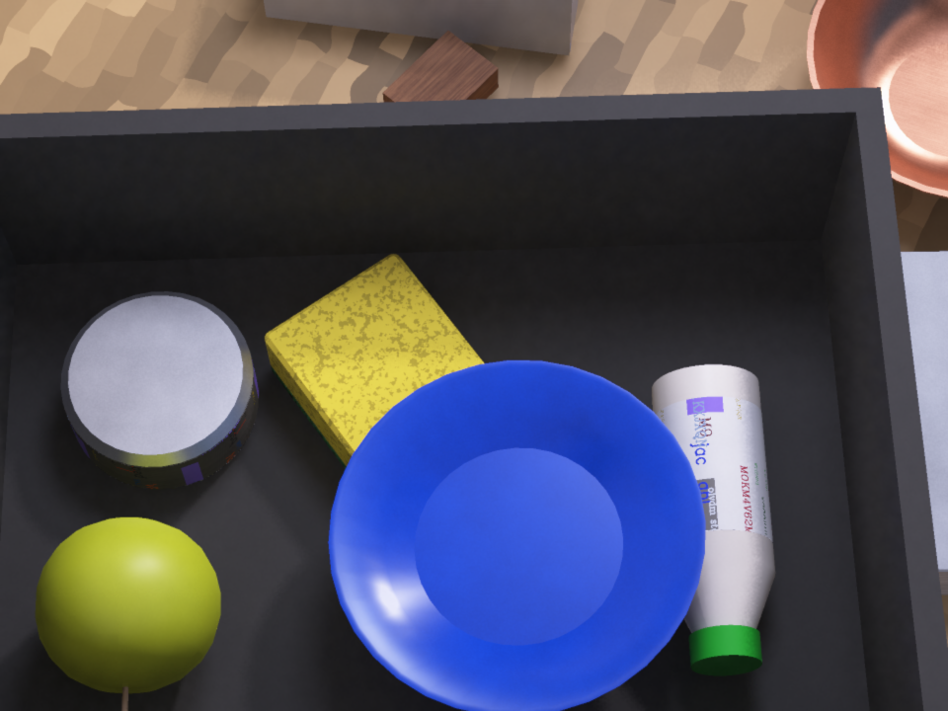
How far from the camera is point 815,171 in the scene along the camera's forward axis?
1020 mm

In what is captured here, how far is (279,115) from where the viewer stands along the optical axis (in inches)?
38.44

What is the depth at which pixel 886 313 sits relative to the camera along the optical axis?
935 mm

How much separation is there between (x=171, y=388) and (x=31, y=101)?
0.630 ft

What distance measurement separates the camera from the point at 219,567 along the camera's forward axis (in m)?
1.016

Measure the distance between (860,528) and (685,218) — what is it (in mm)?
166

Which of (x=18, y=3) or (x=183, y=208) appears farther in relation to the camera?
(x=18, y=3)

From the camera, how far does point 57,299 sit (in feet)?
3.516

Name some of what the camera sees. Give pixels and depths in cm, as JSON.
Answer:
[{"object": "can", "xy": [160, 390], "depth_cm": 101.4}]

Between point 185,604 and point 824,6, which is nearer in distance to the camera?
point 185,604

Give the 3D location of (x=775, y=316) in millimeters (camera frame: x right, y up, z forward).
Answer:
(139, 18, 1064)

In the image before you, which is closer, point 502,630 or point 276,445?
point 502,630

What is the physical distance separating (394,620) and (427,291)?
0.523ft

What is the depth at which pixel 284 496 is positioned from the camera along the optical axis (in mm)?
1030

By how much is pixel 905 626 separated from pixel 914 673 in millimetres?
24

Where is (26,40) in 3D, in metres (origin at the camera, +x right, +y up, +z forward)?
(-0.220, 0.154, 1.134)

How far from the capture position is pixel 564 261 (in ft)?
3.534

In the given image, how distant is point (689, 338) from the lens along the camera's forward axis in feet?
3.478
